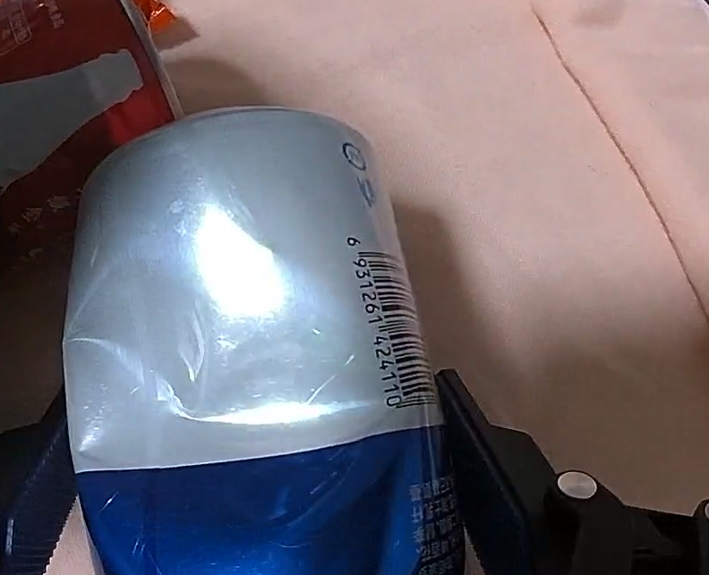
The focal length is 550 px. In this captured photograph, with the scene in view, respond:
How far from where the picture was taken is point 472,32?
0.178 metres

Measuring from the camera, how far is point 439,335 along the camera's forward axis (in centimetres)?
14.1

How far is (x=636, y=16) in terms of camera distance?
162mm

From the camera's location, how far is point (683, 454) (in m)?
0.132

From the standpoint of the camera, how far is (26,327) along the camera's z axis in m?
0.132

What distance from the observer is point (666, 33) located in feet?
0.525

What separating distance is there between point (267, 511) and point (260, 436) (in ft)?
0.037

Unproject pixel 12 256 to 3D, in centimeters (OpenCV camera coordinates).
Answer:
(-8.1, -0.6, 11.4)

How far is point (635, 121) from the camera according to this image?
0.516 ft

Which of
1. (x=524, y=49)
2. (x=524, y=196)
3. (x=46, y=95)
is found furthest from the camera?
(x=524, y=49)

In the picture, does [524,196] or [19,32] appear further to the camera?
[524,196]

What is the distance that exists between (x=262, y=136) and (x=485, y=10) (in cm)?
13.7

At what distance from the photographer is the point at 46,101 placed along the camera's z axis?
97 mm

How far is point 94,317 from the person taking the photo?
8.1 centimetres

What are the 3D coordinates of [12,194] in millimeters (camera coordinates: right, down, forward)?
(-74, -19, 102)

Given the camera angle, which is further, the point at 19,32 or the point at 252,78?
the point at 252,78

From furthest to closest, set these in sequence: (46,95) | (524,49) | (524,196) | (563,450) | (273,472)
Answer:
1. (524,49)
2. (524,196)
3. (563,450)
4. (46,95)
5. (273,472)

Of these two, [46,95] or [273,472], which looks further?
[46,95]

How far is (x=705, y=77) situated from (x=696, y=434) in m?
0.117

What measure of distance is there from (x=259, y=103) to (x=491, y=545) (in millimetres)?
139

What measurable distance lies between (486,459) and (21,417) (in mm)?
114

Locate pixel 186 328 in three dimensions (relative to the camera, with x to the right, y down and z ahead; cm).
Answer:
(-2.5, 0.7, 8.1)
